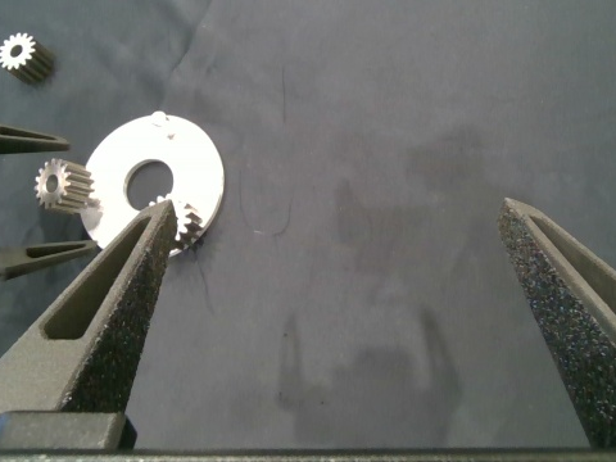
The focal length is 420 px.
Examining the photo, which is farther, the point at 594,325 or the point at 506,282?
the point at 506,282

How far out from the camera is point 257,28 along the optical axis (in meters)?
0.41

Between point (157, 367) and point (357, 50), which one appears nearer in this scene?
point (157, 367)

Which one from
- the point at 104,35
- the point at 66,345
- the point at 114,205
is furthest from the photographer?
the point at 104,35

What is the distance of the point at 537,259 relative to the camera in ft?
0.34

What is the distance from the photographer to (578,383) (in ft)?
0.29

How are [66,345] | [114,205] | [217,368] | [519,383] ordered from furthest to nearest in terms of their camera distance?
[114,205], [217,368], [519,383], [66,345]

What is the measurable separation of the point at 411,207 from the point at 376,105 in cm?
9.7

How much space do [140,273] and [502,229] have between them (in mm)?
102

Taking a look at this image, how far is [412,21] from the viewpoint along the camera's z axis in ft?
1.25

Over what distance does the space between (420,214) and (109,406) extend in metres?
0.29

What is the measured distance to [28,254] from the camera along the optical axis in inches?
12.43

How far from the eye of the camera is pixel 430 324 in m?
0.32

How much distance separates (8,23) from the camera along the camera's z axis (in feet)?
1.51

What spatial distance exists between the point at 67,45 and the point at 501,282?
485 mm

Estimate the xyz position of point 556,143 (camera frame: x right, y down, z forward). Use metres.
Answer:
(0.198, -0.070, 0.336)

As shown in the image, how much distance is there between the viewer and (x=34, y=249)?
12.52 inches

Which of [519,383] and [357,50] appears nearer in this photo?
[519,383]

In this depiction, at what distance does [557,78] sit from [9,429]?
1.355 feet

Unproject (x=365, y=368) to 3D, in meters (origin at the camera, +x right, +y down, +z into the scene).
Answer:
(0.043, 0.105, 0.317)

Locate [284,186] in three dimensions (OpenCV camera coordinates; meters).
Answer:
(-0.021, -0.038, 0.361)

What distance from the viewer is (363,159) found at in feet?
1.17

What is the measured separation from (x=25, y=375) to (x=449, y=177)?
32.5 centimetres
